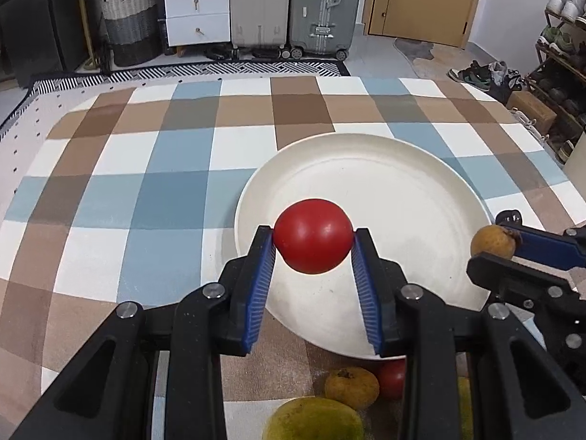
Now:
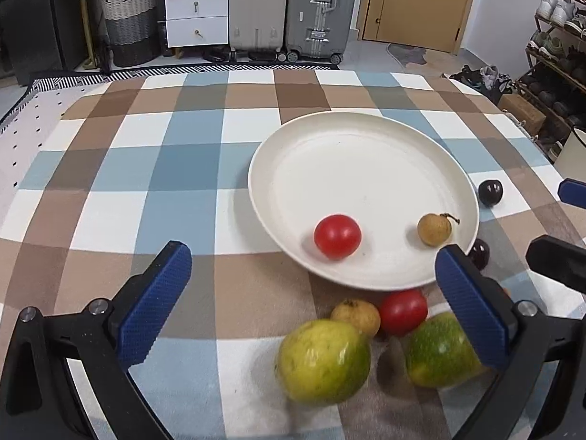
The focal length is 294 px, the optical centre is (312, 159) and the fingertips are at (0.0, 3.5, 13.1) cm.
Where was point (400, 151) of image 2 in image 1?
[411, 178]
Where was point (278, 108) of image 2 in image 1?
[275, 125]
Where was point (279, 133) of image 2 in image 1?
[274, 162]
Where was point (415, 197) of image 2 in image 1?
[426, 232]
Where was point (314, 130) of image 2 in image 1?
[314, 155]
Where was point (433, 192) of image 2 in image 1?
[445, 223]
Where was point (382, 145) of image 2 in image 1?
[390, 170]
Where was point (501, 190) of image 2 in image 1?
[520, 220]
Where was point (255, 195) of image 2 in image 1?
[241, 240]
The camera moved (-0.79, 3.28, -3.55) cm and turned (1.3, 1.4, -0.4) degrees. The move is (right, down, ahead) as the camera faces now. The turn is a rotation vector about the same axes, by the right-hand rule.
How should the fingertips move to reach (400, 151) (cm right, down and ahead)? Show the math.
Same point in image 1: (411, 178)
Lens distortion: small
Without the rotation = (411, 178) rotated by (-1.3, -1.4, 0.4) degrees = (403, 185)
Parallax in y = 185 - 151 = 34 px
Pixels from centre = 185 - 159 = 26 px
Depth = (focal length × move down - pixels from centre × move ahead) / parallax = (294 × 3.28 - 26 × (-3.55)) / 34 = (964.32 - (-92.3)) / 34 = 1056.62 / 34 = 31.1 cm
Right of the camera ≈ 9.7 cm
Down from the camera ≈ -0.8 cm
Offset = (right, down, depth) - fingertips = (9.7, -0.8, 31.1) - (0.0, 3.5, 13.1) = (9.7, -4.3, 18.0) cm
If I closed now, would that point be between the fingertips? no
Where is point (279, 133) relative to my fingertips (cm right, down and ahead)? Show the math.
Same point in image 1: (274, 162)
Lens distortion: small
Without the rotation = (274, 162) rotated by (-1.3, -1.4, 0.4) degrees = (267, 168)
Parallax in y = 168 - 133 = 35 px
Pixels from centre = 168 - 159 = 9 px
Depth = (focal length × move down - pixels from centre × move ahead) / parallax = (294 × 3.28 - 9 × (-3.55)) / 35 = (964.32 - (-31.95)) / 35 = 996.27 / 35 = 28.5 cm
Right of the camera = (x - centre x) × depth / focal length = (279 - 312) × 28.5 / 294 = -3.2 cm
Down from the camera = (y - centre y) × depth / focal length = (133 - 159) × 28.5 / 294 = -2.5 cm
Offset = (right, down, depth) - fingertips = (-3.2, -2.5, 28.5) - (0.0, 3.5, 13.1) = (-3.2, -6.0, 15.4) cm
If I closed now, would that point be between the fingertips? no
